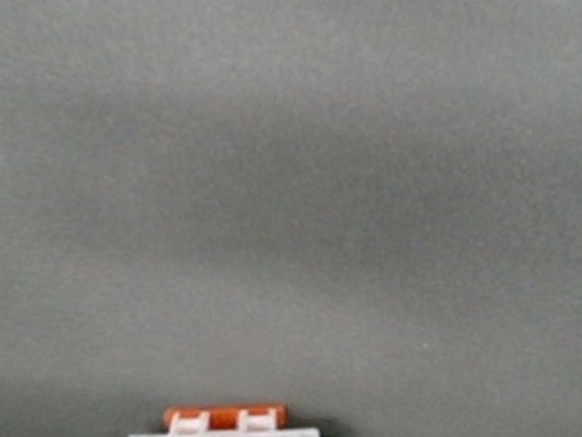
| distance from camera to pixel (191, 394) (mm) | 149 |
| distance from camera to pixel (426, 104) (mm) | 133 |
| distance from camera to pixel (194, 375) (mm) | 148 |
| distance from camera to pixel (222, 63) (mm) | 130 |
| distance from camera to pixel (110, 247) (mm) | 140 |
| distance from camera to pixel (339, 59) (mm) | 130 |
